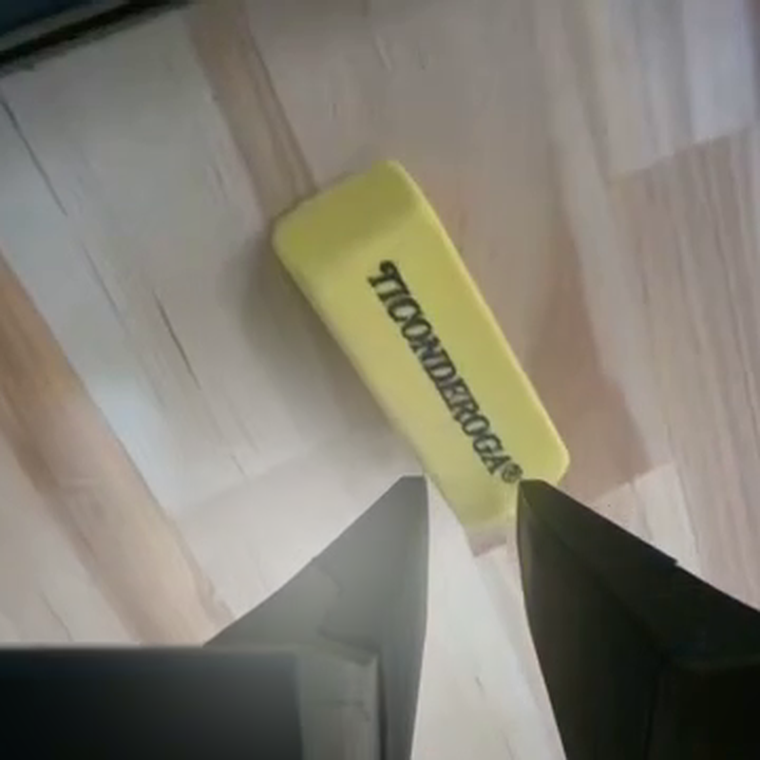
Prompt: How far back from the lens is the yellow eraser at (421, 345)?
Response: 4 inches

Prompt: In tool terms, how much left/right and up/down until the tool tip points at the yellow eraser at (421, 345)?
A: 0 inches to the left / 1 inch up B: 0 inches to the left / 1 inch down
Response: A

